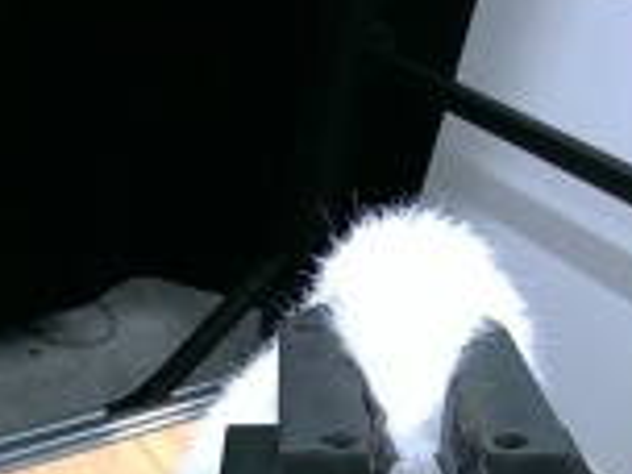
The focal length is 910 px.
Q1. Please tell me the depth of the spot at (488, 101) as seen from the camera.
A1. I'd say 135.5 cm.

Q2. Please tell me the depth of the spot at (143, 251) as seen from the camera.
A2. I'd say 188.9 cm.

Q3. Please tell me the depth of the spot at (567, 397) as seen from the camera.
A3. I'd say 165.7 cm.

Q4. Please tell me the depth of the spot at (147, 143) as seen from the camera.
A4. I'd say 172.6 cm.

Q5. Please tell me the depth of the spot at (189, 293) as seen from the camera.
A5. I'd say 214.8 cm.

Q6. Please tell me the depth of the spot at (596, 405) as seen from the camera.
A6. I'd say 161.1 cm.

